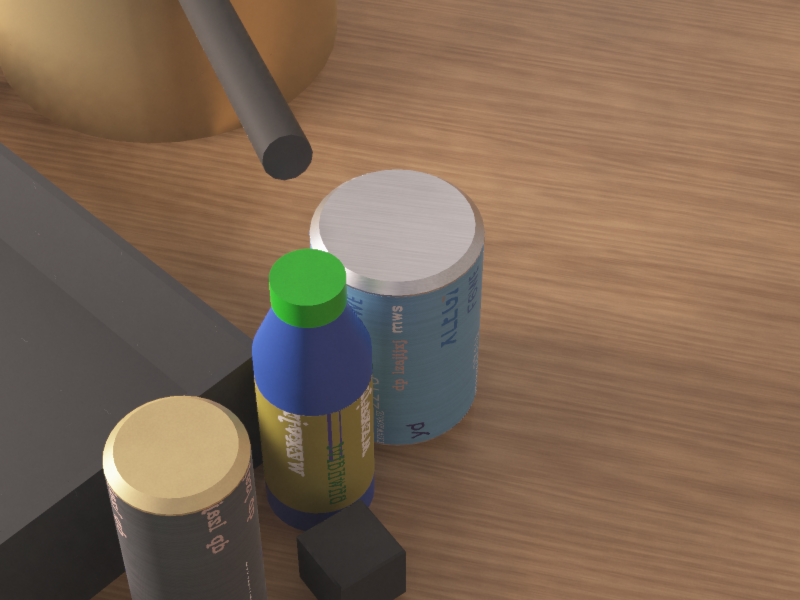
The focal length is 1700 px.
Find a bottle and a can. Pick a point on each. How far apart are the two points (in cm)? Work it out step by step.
Bottle: pixel (313, 392), depth ≈ 67.3 cm
Can: pixel (411, 294), depth ≈ 69.6 cm
Offset in the image plane ≈ 5.5 cm
Depth offset = 69.6 − 67.3 = 2.3 cm
Straight-line distance = √(offset in the image plane² + depth offset²) = √(5.5² + 2.3²) = 6.0 cm
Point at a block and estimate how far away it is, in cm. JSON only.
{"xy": [352, 557], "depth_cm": 69.9}
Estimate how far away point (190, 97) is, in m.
0.89
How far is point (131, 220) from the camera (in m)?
0.87
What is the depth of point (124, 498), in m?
0.60
